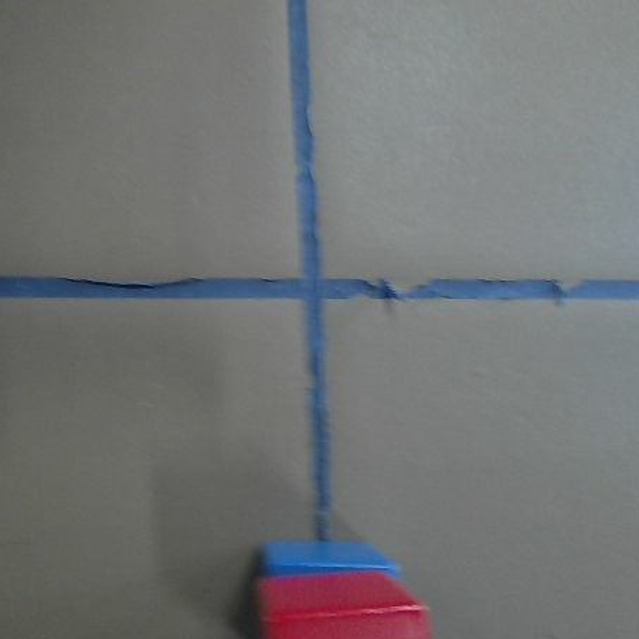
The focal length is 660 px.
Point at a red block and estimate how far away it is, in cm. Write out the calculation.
Position in the image: (349, 624)
Opposite edges: (262, 625), (428, 625)
Size in the image = 428 - 262 = 166 px
Physical size ≈ 5.2 cm
Depth = focal length × physical size / size in the image = 660 × 5.2 / 166 = 20.7 cm
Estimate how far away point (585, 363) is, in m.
0.33
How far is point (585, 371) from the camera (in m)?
0.33
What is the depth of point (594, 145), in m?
0.35
